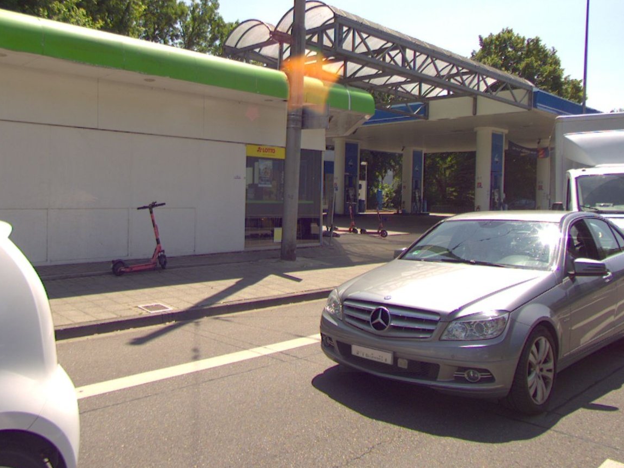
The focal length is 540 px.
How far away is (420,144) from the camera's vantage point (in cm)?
3928

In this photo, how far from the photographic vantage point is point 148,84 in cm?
1007

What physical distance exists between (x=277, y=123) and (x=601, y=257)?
8432 millimetres

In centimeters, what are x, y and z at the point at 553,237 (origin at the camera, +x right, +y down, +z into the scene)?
(234, 2, 579)

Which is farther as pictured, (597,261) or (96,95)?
(96,95)

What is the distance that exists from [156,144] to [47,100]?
91.4 inches

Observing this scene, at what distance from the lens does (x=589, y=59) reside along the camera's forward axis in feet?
81.7

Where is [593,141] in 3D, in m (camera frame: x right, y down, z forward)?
(5.38, -1.75, 11.40)

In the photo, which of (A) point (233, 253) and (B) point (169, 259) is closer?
(B) point (169, 259)

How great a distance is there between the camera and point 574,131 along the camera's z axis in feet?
38.4

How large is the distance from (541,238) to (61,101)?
25.1 feet

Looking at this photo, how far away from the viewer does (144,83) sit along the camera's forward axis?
10.0m

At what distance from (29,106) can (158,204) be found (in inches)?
106

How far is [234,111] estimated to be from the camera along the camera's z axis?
466 inches

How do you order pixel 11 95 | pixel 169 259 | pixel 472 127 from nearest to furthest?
pixel 11 95 < pixel 169 259 < pixel 472 127

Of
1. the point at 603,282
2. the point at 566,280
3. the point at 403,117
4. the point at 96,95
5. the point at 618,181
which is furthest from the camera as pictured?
the point at 403,117

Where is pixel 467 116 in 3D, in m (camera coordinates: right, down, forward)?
(6.70, -4.98, 24.82)

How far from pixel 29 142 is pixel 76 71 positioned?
58.0 inches

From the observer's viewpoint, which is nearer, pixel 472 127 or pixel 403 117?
pixel 403 117

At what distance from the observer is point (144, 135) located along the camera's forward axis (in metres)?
10.2

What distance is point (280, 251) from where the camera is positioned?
503 inches

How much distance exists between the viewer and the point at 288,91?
11397 mm

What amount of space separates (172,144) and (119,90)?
1544 mm
